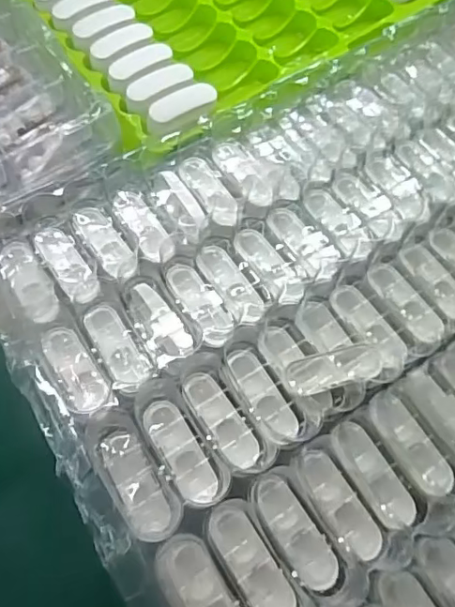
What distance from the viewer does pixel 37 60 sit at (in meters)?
0.419

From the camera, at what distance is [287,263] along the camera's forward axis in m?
0.389

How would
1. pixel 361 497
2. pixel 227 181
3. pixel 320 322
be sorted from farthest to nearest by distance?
pixel 227 181 > pixel 320 322 > pixel 361 497

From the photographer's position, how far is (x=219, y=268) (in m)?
0.383

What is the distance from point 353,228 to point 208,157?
12.3cm

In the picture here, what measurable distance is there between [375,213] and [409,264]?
0.046 m

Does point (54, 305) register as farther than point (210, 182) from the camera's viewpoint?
No

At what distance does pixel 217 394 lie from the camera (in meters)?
0.347

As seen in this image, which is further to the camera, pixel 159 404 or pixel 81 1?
pixel 81 1

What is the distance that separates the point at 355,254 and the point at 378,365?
0.278 feet

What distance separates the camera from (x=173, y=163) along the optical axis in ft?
1.310

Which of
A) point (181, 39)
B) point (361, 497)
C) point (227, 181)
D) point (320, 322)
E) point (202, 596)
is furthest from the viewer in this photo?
point (181, 39)

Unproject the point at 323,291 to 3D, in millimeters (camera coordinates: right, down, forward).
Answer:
(65, -9, 381)

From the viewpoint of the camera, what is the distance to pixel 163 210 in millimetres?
395

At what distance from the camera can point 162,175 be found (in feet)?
1.316

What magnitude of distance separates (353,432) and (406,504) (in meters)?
0.049

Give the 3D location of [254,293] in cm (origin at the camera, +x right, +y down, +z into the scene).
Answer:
(1.8, -0.8, 37.6)

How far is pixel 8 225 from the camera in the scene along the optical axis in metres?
0.356

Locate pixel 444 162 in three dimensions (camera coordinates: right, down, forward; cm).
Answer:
(17.2, -11.4, 44.4)

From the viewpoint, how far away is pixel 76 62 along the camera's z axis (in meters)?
0.465

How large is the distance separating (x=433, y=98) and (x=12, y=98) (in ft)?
1.180

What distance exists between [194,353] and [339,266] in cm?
12.5

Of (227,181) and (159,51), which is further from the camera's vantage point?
(159,51)
